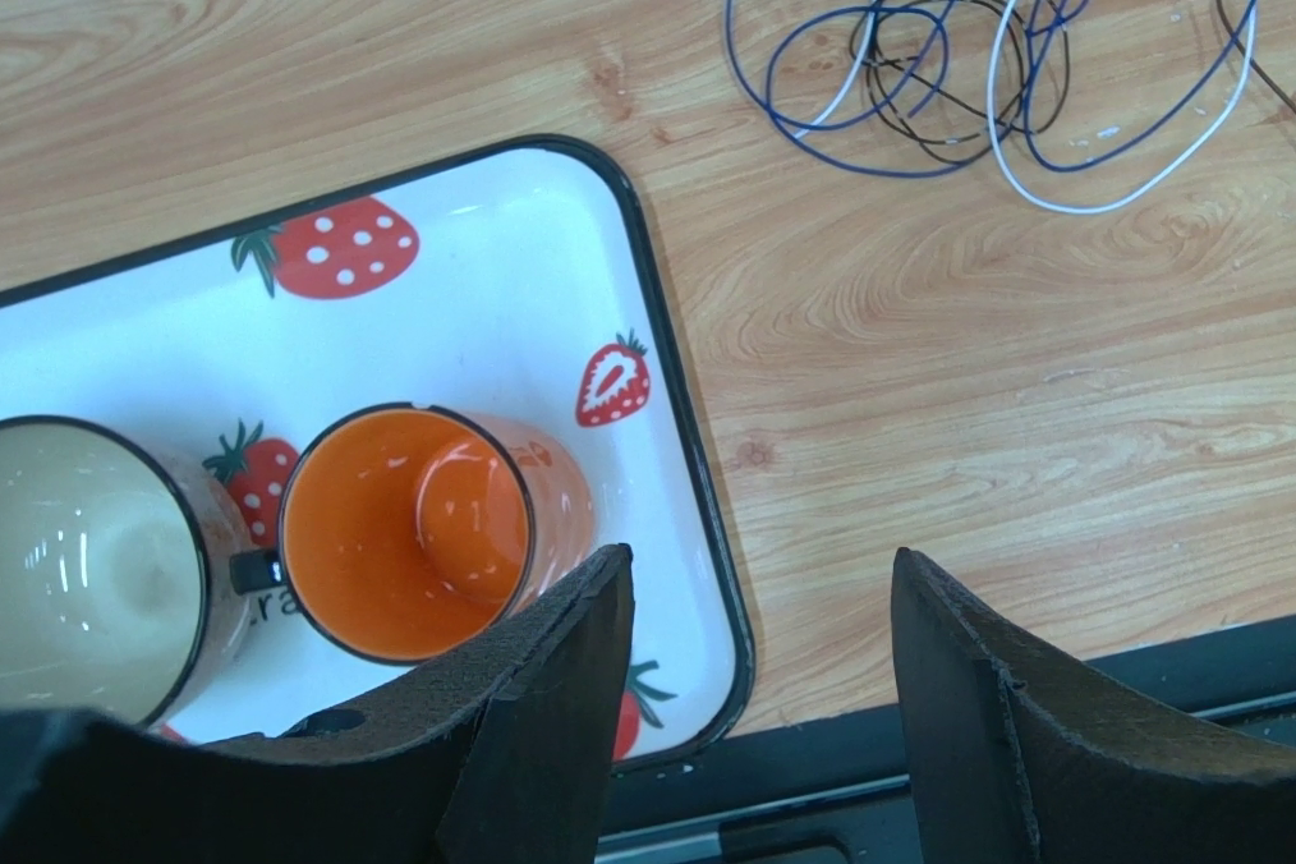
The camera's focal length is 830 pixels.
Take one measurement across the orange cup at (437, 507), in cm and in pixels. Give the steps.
Real span ~ 9.0 cm
Endpoints: (357, 653), (488, 417)
Span in pixels = sqrt((488 - 357)**2 + (653 - 417)**2) = 270 px
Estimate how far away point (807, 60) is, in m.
0.35
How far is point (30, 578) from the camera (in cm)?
33.7
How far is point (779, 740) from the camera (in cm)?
35.9
